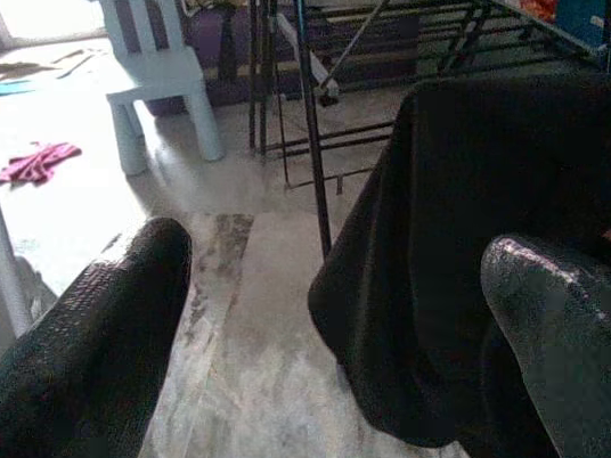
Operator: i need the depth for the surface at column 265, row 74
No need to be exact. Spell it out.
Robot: one hundred five centimetres
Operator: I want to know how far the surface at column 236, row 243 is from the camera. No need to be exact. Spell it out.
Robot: one hundred eighteen centimetres
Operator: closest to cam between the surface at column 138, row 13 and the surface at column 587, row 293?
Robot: the surface at column 587, row 293
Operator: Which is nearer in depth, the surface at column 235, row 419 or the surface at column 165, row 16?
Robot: the surface at column 235, row 419
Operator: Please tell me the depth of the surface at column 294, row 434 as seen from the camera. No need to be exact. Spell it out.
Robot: eighty-three centimetres
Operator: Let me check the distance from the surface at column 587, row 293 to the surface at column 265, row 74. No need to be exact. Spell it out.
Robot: one hundred six centimetres
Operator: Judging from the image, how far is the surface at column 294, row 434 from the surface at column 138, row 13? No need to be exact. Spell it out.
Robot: one hundred twenty-three centimetres
